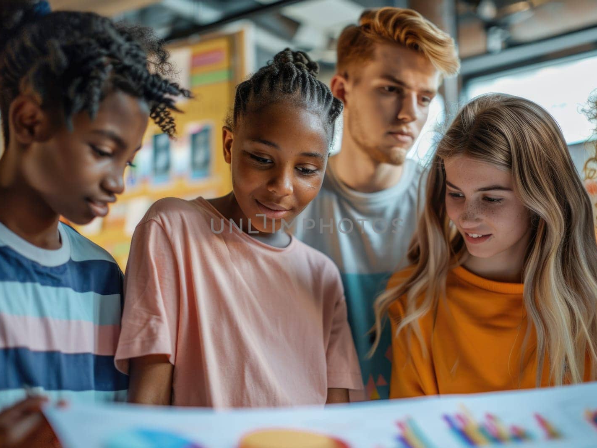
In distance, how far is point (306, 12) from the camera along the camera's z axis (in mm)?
2662

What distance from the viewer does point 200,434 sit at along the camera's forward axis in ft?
2.06

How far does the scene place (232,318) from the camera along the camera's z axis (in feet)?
2.95

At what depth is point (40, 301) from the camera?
74 cm

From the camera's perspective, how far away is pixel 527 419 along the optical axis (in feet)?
2.38

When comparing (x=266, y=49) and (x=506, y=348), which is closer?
(x=506, y=348)

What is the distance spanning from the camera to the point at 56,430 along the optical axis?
0.69 meters

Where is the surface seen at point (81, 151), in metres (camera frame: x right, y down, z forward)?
(-0.26, -0.09, 0.72)

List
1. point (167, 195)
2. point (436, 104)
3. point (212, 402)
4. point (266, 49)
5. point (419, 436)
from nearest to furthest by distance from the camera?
point (419, 436) < point (212, 402) < point (436, 104) < point (167, 195) < point (266, 49)

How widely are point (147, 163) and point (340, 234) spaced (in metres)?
0.59

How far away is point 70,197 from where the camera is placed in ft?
2.41

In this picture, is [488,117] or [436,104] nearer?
[488,117]

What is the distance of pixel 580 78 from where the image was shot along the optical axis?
2.27m

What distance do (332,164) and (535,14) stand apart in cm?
206

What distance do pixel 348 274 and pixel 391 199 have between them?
0.67ft

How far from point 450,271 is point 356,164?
30cm

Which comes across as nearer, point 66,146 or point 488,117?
point 66,146

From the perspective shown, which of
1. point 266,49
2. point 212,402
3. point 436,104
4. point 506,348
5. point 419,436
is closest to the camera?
point 419,436

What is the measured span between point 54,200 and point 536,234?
30.7 inches

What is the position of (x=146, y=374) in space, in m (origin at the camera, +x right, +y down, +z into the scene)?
(-0.21, 0.21, 0.83)

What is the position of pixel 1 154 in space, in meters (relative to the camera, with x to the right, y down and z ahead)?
(-0.37, -0.09, 0.77)

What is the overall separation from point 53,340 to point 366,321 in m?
0.58

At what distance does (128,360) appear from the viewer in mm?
832
